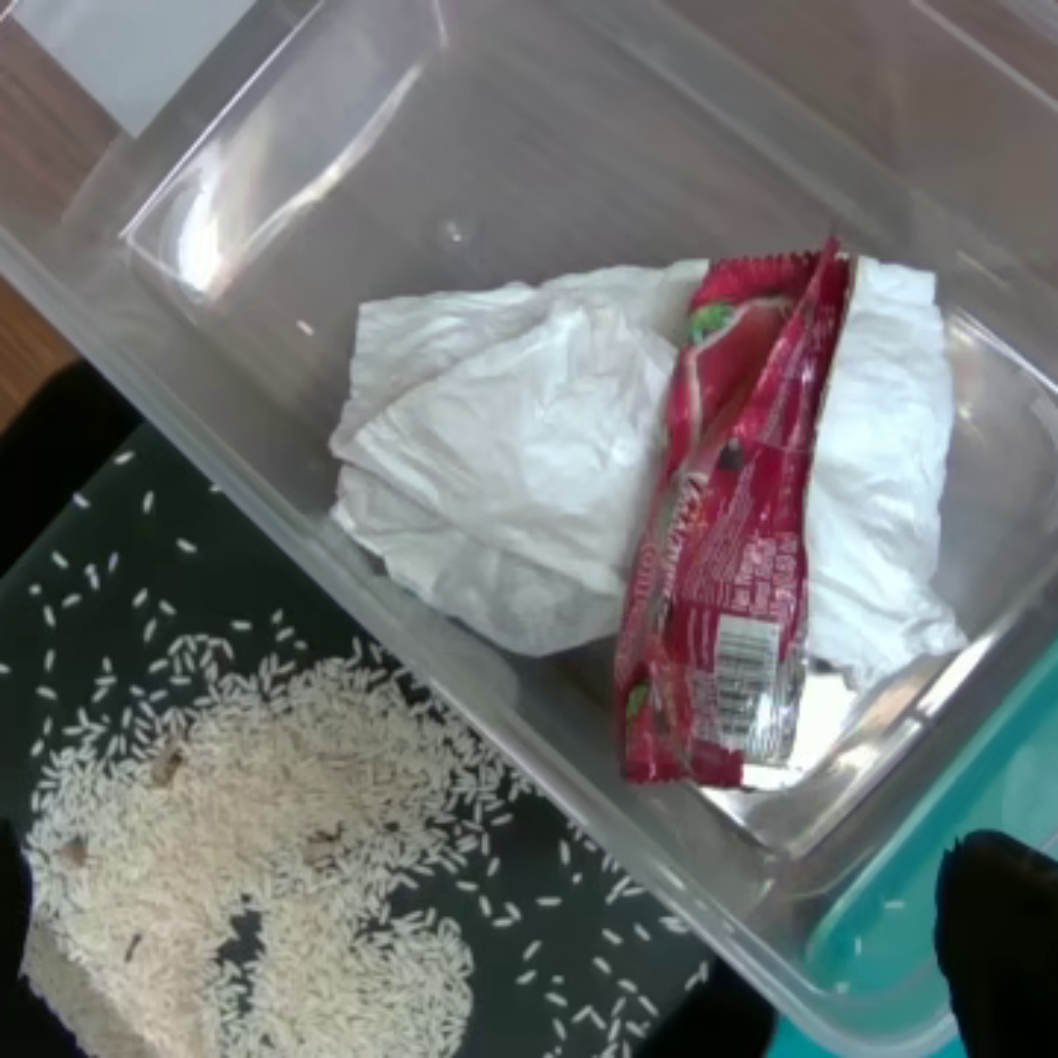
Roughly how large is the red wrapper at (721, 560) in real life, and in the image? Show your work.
Actual span ≈ 12.5 cm
Opposite edges: (695, 779), (758, 260)
Span in the image = √((758 - 695)² + (779 - 260)²) = 523 px
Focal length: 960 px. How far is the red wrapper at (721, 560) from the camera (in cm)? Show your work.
Distance from the camera = focal length · actual span / span in the image = 960 · 12.5 / 523 = 22.9 cm
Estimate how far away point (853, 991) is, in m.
0.274
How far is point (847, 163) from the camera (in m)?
0.284
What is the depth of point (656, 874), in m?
0.190
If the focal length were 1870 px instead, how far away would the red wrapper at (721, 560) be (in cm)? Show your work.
Distance from the camera = focal length · actual span / span in the image = 1870 · 12.5 / 523 = 44.7 cm
